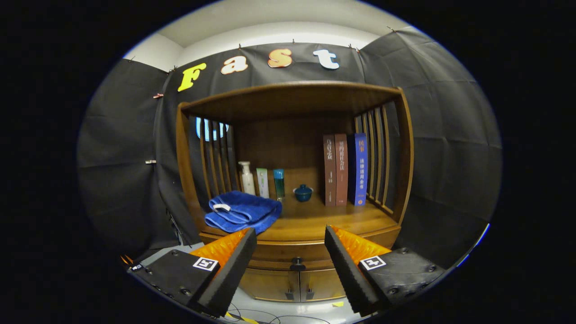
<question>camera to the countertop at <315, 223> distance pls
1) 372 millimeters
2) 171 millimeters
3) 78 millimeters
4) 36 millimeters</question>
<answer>1</answer>
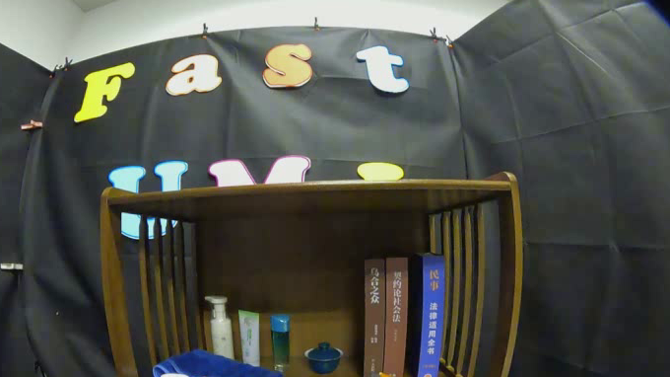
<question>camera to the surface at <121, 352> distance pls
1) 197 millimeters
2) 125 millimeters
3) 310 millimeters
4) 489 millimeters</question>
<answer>3</answer>
